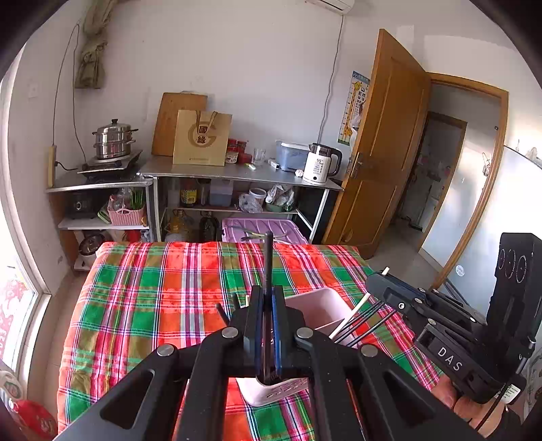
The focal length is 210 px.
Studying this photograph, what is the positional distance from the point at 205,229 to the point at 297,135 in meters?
1.002

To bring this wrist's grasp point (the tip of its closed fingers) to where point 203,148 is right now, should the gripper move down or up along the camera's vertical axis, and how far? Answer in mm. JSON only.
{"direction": "up", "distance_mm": 544}

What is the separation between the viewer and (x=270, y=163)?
1.414m

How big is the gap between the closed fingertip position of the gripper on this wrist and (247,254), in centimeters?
40.4

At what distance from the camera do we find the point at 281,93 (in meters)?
1.226

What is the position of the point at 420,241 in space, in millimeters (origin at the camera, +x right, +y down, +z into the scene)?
(2183, 49, 2404)

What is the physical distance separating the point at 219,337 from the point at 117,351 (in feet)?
1.049

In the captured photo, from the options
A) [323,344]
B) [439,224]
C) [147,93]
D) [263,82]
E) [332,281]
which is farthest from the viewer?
[439,224]

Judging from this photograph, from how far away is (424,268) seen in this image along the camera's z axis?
2101mm

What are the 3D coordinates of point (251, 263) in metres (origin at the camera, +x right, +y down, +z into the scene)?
(-0.041, 0.064, 0.506)

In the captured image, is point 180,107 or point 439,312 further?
point 180,107

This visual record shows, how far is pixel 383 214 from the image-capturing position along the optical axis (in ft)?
5.481

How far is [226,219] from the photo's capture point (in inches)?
56.82

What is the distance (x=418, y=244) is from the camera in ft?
8.800

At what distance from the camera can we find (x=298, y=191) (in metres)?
1.630

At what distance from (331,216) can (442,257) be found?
2.008 metres

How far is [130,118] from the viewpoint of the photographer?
1.003 metres

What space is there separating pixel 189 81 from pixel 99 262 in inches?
49.83

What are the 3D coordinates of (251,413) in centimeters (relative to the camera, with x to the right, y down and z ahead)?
(-2.4, 25.4, 22.1)

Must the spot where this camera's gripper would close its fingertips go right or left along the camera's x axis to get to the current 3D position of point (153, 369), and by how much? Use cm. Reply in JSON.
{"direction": "left", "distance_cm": 3.9}

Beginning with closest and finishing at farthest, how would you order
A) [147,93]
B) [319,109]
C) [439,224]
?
[147,93] < [319,109] < [439,224]

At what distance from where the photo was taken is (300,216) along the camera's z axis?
156.6 centimetres

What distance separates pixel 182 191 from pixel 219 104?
65.0cm

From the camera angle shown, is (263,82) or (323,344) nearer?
(323,344)

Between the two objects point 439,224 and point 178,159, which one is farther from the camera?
point 439,224

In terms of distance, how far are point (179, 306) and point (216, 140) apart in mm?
998

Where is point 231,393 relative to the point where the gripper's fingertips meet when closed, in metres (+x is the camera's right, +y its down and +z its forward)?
(-0.055, 0.197, 0.113)
